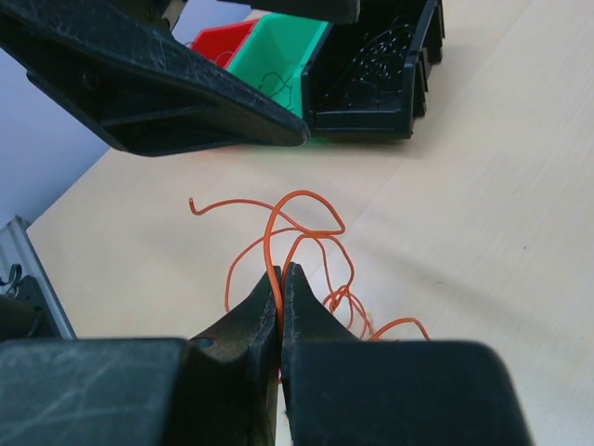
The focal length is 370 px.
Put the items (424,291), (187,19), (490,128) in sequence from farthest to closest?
(187,19) > (490,128) > (424,291)

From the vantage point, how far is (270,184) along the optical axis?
43.4 centimetres

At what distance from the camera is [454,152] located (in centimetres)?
35.3

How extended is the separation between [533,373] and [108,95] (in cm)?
28.4

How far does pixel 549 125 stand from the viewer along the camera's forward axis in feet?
1.07

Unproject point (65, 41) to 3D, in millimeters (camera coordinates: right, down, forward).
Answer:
(-69, -54, 107)

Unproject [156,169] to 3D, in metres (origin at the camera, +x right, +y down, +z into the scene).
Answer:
(-0.216, -0.085, 0.555)

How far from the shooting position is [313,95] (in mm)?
396

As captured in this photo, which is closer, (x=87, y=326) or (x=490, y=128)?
(x=490, y=128)

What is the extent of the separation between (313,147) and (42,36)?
34.7 centimetres

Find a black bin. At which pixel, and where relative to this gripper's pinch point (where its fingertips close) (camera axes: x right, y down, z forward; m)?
(371, 84), offset (0.091, -0.185, 0.279)

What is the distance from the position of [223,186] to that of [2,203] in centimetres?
45.5

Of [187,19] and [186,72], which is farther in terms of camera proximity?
[187,19]

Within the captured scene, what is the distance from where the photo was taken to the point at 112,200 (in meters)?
0.56

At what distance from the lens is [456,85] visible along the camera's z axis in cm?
40.0

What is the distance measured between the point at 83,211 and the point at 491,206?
567mm

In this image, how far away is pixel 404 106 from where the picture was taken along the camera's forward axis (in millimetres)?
343

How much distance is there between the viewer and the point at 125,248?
478mm
